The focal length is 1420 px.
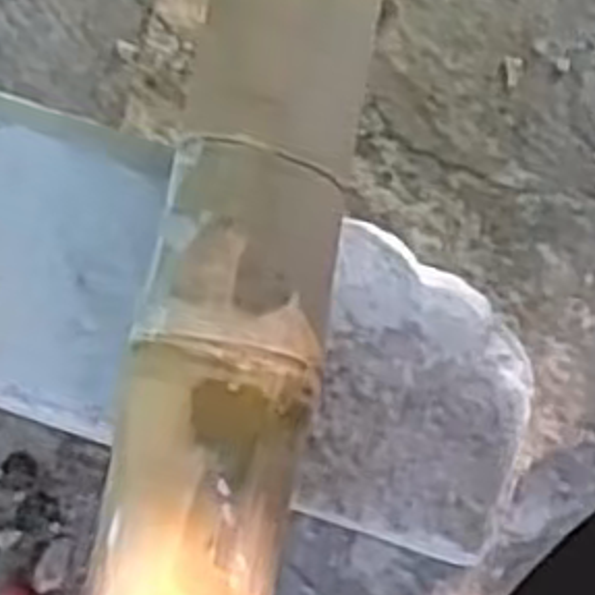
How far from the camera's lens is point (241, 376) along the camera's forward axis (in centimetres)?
36.8

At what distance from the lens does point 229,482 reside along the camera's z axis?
36.4 centimetres

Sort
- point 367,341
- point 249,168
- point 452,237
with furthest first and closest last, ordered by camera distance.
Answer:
point 452,237 > point 367,341 > point 249,168

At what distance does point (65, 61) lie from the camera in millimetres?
674

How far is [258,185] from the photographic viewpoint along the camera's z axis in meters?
0.381

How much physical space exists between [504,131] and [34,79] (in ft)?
0.712

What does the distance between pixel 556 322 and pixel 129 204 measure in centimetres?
24.1

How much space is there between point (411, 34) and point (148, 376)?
0.317m

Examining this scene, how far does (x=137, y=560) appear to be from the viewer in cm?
36.0

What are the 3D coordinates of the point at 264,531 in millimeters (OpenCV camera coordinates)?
(-9, 61, 367)

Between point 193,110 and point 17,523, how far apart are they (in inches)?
11.52

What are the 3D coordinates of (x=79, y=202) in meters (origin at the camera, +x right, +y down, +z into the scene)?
(-0.066, -0.029, 0.443)

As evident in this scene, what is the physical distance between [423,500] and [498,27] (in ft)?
0.873

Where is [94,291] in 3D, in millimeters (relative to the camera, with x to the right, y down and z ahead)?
(-60, -2, 436)

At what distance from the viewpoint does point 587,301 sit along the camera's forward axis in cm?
61.4

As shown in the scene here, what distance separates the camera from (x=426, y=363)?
44.8 centimetres

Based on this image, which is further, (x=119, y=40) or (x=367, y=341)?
(x=119, y=40)

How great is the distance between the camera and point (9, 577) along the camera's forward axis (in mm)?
625

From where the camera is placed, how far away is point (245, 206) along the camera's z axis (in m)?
0.378

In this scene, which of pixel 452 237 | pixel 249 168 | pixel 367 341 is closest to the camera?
pixel 249 168

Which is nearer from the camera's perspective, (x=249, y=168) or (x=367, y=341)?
(x=249, y=168)

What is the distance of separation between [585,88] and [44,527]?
30.6 cm
